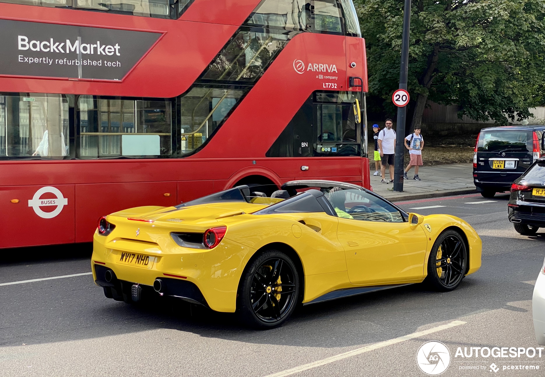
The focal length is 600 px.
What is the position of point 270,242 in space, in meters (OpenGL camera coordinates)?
(-0.02, -0.45, -4.99)

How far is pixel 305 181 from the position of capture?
6.37 m

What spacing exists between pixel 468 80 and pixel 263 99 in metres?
20.5

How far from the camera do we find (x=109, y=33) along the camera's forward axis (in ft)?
27.6

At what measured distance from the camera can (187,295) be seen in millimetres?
4762

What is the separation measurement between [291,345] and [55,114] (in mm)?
5122

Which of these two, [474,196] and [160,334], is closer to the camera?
[160,334]

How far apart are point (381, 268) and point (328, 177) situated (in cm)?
469

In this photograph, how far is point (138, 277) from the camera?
16.4 ft

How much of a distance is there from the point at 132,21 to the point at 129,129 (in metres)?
1.55

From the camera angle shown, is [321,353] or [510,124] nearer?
[321,353]

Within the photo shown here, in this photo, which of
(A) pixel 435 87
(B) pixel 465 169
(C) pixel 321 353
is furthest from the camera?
(A) pixel 435 87

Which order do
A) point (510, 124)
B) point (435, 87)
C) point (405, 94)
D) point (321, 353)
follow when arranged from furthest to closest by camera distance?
point (510, 124), point (435, 87), point (405, 94), point (321, 353)

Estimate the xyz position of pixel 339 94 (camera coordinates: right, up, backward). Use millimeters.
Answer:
(1200, 1676, -10680)

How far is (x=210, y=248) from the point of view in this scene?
187 inches

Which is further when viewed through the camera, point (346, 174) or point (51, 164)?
point (346, 174)

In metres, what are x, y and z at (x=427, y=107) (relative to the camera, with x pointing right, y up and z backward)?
(8.39, 4.40, -32.50)

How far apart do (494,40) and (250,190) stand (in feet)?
61.8

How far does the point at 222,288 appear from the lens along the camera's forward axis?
473cm

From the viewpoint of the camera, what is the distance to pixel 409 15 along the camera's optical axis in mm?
16750

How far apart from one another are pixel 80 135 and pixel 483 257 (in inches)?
233

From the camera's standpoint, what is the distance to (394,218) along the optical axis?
6.22 m

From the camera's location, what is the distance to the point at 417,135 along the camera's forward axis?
1934 cm
